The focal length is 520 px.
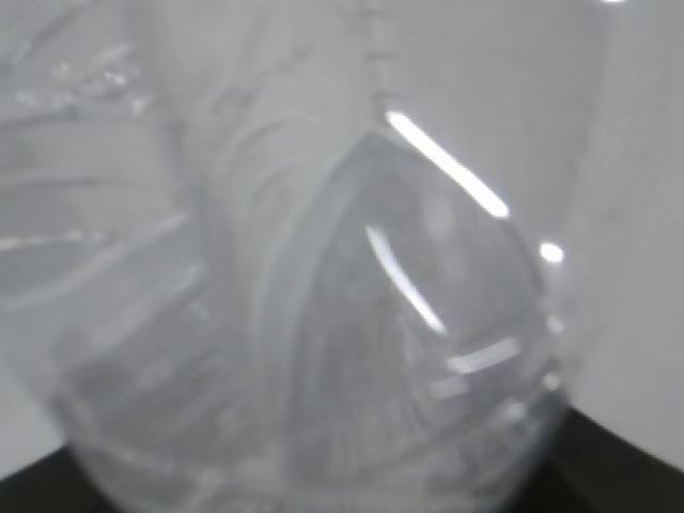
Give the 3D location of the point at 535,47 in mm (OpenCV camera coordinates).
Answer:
(124, -123, 341)

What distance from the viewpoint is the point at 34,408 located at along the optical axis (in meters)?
0.291

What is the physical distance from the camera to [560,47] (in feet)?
1.113

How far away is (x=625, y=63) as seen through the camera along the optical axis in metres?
0.336

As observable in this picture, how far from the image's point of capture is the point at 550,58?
1.115 feet

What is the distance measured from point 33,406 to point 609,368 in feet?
1.024

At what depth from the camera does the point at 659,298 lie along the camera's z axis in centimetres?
28.6

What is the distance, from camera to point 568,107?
0.336 meters

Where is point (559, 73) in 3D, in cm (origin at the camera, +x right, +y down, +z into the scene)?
(13.8, -10.5, 33.9)

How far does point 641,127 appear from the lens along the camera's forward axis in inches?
12.69

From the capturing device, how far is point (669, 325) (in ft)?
0.921

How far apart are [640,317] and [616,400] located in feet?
0.152

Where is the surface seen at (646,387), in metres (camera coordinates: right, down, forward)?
(0.156, 0.078, 0.273)

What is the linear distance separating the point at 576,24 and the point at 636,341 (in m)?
0.200

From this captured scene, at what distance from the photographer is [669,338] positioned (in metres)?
0.278
